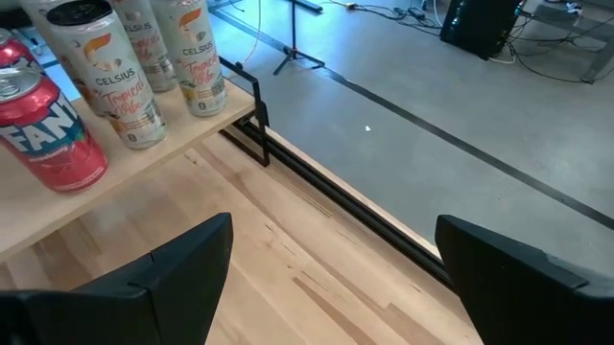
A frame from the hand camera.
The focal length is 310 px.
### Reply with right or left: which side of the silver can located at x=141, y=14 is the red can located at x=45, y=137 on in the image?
left

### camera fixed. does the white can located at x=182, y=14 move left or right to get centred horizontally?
right

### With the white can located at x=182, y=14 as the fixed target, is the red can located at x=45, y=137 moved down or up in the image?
up

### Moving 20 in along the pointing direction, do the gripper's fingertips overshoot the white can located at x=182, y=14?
Yes

